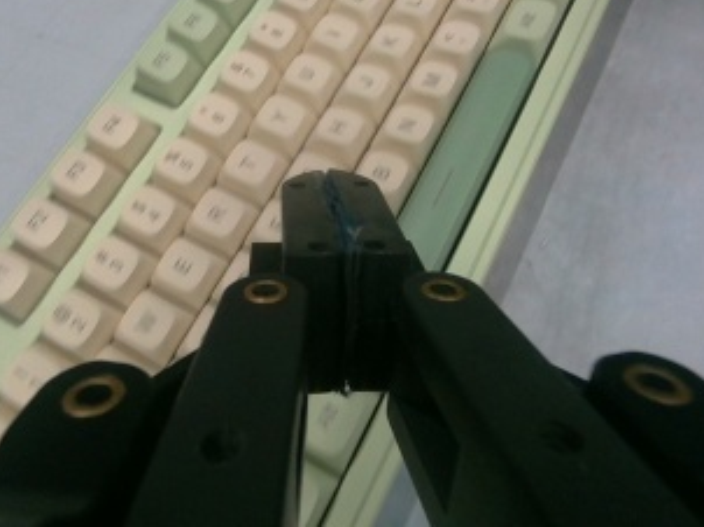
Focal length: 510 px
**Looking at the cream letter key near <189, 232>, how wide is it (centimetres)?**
About 1.6 cm

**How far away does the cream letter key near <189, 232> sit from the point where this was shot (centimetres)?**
About 15.1 cm

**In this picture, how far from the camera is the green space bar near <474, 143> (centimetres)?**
About 15.2 cm

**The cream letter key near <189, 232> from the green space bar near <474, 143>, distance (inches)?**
About 3.5 in

